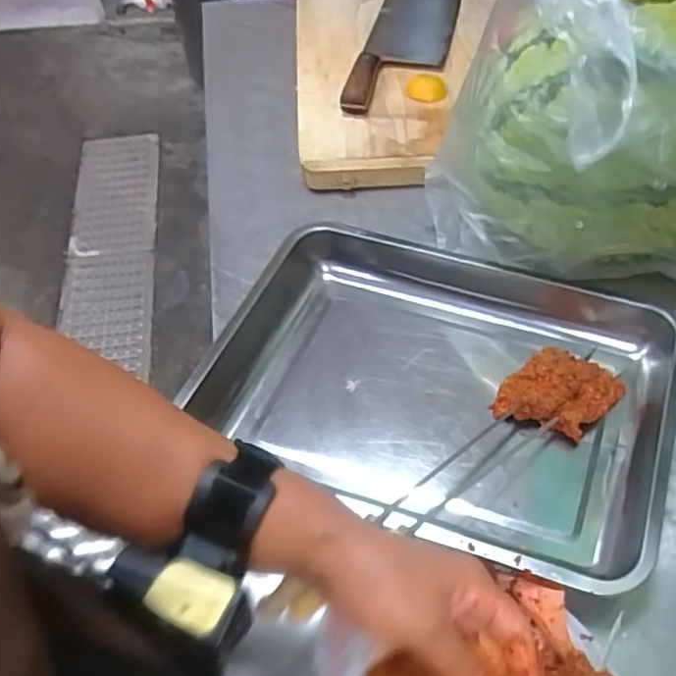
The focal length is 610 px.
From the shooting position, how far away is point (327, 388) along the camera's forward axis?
1.882ft

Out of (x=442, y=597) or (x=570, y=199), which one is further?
(x=570, y=199)

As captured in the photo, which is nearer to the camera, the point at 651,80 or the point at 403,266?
the point at 651,80

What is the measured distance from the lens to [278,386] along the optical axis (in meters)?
0.58

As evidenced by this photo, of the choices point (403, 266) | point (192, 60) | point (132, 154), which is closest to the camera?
point (403, 266)

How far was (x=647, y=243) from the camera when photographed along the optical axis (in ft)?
1.72

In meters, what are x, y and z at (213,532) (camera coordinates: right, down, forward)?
(-0.061, 0.099, 0.306)

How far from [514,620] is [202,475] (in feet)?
0.59

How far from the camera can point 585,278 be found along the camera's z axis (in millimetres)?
582

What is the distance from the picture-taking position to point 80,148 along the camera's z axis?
2236 millimetres

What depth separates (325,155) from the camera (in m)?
0.75

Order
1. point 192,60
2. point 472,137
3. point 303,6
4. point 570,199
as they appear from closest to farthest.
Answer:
point 570,199 → point 472,137 → point 303,6 → point 192,60

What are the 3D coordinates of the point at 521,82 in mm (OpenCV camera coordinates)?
(151, -199, 510)

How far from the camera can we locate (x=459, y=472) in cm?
49.0

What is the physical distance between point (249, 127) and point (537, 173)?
0.45 metres

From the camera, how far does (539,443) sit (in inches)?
20.14

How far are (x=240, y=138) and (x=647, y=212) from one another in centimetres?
51.5

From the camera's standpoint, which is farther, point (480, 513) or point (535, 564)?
point (480, 513)

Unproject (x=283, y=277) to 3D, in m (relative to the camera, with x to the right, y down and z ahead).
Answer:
(-0.049, -0.054, 0.639)

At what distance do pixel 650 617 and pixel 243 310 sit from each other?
446 millimetres

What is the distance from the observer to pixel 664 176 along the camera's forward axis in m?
0.48

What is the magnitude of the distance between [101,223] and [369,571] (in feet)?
6.38

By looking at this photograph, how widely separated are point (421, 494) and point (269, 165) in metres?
0.47
